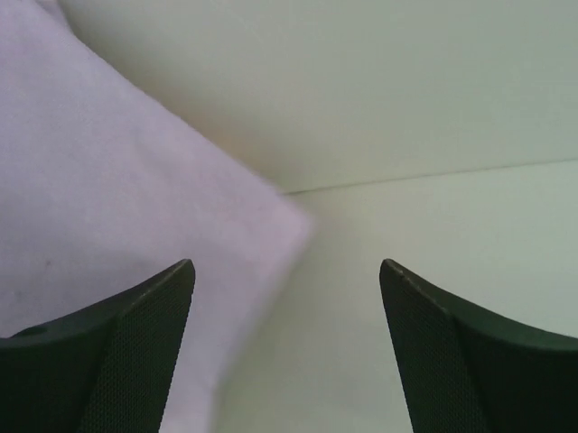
I want to know how far the point at (x=412, y=212) is from the camera. Answer in a sentence.
Answer:
From the look of it, the point at (x=412, y=212) is 0.247 m from the camera.
Which object, the point at (x=563, y=210) or the point at (x=405, y=47), has more distance to the camera? Answer in a sentence.
Answer:
Between the point at (x=563, y=210) and the point at (x=405, y=47), the object deeper in the scene is the point at (x=563, y=210).
which is nearer, the point at (x=445, y=113) or the point at (x=1, y=183)
Answer in a sentence.
Answer:
Of the point at (x=445, y=113) and the point at (x=1, y=183), the lower depth value goes to the point at (x=1, y=183).
Compare the depth of the point at (x=199, y=291) and the point at (x=60, y=336); which is closer to the camera? Answer in a sentence.
Answer:
Between the point at (x=199, y=291) and the point at (x=60, y=336), the lens is nearest to the point at (x=60, y=336).
